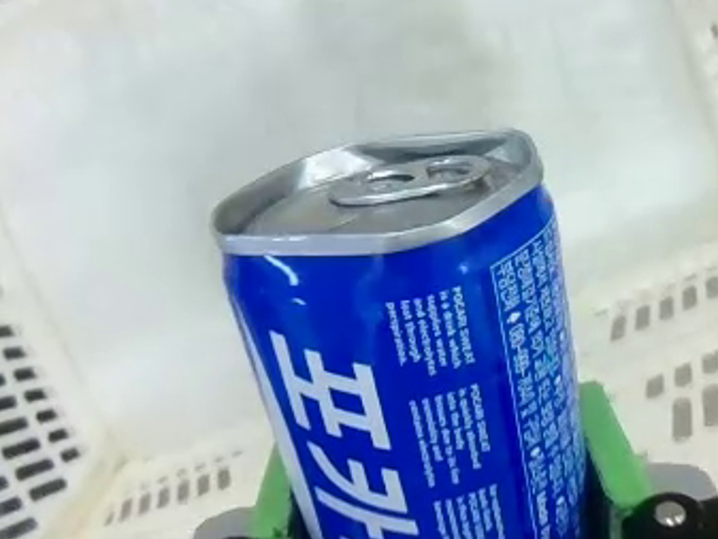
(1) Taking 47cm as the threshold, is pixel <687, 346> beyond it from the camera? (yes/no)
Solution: No
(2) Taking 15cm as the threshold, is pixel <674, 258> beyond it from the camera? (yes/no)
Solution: Yes
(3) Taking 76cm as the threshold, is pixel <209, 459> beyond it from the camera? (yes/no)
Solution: No
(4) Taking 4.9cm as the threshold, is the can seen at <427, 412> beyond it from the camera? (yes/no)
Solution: Yes
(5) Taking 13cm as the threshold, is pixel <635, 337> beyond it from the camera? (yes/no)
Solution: Yes
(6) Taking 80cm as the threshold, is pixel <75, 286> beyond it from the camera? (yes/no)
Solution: No
